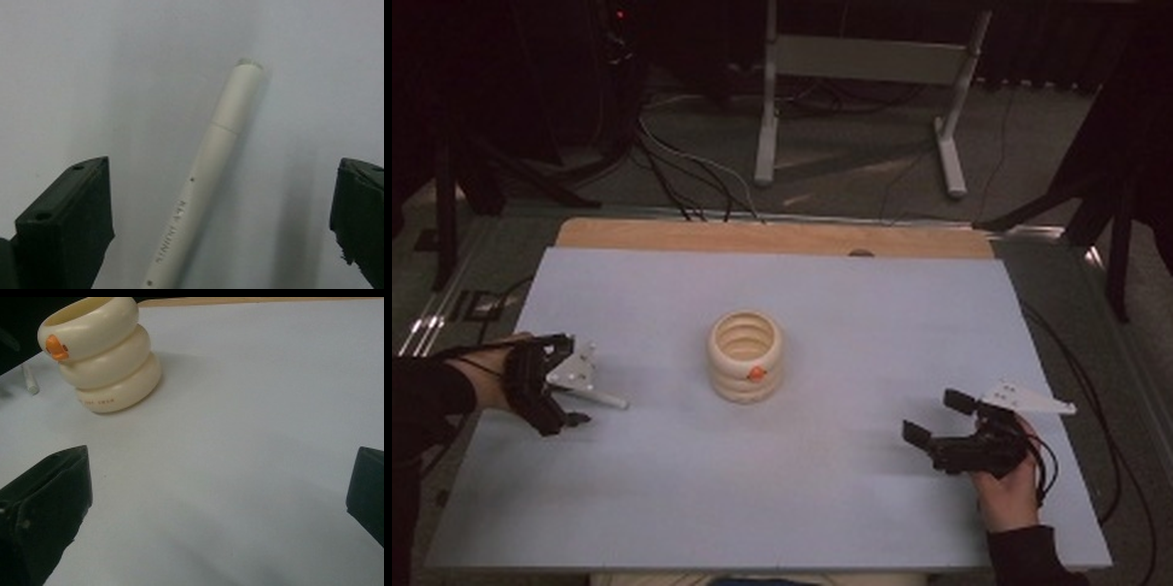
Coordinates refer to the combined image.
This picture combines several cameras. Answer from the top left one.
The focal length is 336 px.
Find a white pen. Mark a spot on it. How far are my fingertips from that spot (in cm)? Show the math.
Where the fingertips would meet: pixel (219, 190), depth ≈ 11.4 cm
White pen: pixel (188, 221), depth ≈ 14.1 cm
Ahead = object depth - fingertip depth = 14.1 - 11.4 = 2.7 cm
Right of the fingertips ≈ -1.1 cm
Down from the fingertips ≈ 1.5 cm
Straight-line distance = sqrt(ahead^2 + right^2 + down^2) = sqrt(2.7^2 + (-1.1)^2 + 1.5^2) = 3.3 cm
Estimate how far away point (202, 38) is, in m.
0.147
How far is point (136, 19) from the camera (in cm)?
15.6
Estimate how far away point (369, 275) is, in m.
0.082
